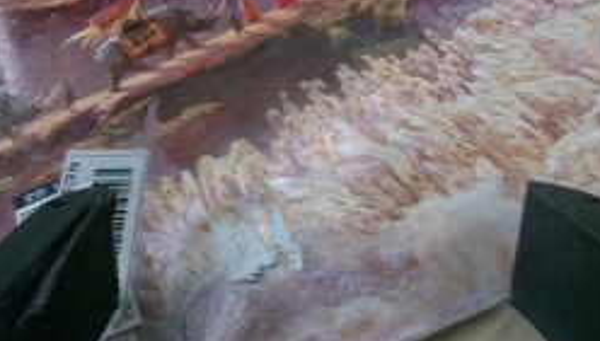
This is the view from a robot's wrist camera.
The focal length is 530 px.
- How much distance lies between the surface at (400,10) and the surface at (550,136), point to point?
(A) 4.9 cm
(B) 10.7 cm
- A
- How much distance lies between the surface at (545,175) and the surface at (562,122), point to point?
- 1.4 cm
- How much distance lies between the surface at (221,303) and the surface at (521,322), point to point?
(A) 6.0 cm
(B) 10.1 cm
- A
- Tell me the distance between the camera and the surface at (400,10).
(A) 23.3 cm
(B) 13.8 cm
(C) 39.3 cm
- B
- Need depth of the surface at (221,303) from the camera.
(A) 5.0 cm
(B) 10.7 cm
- B
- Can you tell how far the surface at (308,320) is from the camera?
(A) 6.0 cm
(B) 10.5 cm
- B
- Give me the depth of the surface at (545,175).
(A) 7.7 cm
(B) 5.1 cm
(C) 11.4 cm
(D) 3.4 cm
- C
